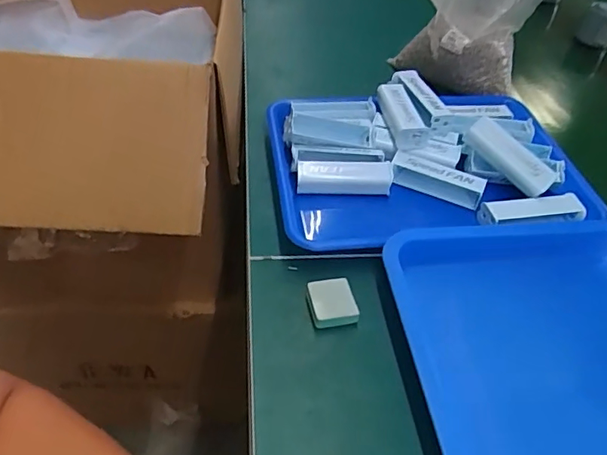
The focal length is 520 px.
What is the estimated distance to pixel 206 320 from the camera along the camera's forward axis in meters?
0.83

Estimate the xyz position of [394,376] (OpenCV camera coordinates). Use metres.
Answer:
(0.071, 0.117, 0.408)

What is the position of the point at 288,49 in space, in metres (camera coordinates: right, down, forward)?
(-0.038, -0.462, 1.346)

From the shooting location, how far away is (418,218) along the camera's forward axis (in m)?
0.57

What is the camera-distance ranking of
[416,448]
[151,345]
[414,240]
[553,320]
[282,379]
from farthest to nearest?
[151,345], [553,320], [414,240], [282,379], [416,448]

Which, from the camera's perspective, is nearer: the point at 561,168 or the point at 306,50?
the point at 561,168

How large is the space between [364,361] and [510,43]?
517 millimetres

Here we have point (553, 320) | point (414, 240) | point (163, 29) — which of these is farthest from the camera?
point (163, 29)

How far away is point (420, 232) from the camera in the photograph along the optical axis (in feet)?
1.60

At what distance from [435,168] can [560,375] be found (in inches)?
9.66

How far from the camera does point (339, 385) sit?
40.3 centimetres

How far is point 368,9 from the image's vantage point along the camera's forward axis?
4.314ft

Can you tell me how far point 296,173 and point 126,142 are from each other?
0.596 feet

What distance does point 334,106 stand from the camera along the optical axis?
2.079 feet

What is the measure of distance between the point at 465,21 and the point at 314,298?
0.51 m

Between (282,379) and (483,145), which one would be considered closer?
(282,379)

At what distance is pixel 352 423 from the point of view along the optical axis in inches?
14.96

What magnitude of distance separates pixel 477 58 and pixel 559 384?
40.8cm

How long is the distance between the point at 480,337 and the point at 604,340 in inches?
5.27

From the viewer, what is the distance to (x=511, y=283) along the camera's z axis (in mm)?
521

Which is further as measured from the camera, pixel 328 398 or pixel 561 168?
pixel 561 168

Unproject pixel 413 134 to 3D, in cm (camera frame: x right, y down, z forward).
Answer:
(12.3, -10.4, 58.1)

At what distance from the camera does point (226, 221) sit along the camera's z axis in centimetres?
79.9
